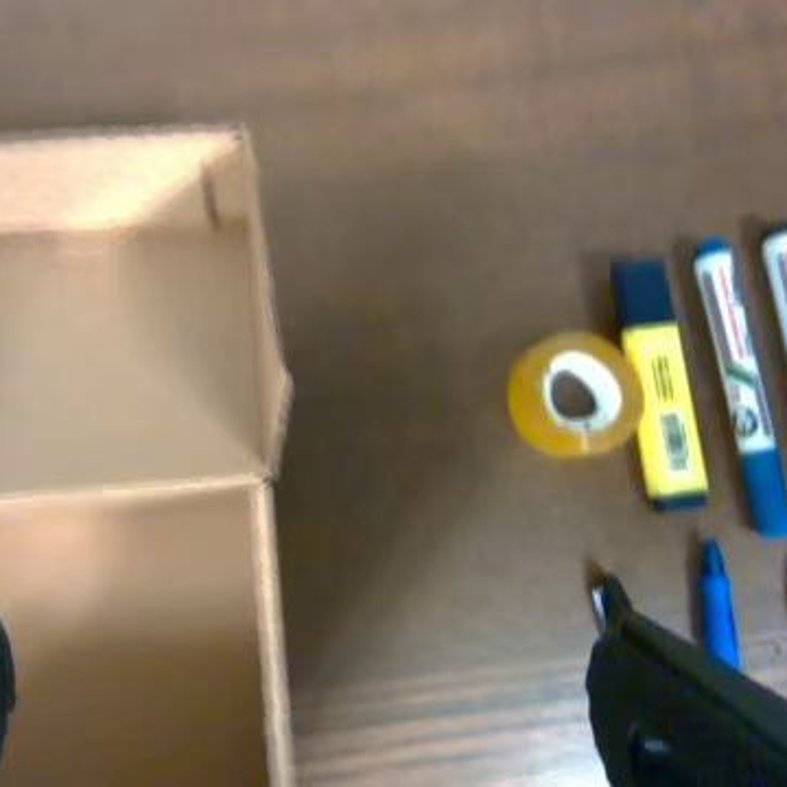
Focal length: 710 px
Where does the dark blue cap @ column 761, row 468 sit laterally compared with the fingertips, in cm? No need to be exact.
right: 20 centimetres
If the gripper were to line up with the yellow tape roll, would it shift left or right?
right
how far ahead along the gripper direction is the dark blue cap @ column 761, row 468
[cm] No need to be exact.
approximately 20 centimetres
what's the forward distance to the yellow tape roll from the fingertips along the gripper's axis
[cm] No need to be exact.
approximately 23 centimetres
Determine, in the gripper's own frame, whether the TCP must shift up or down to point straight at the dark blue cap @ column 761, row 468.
down
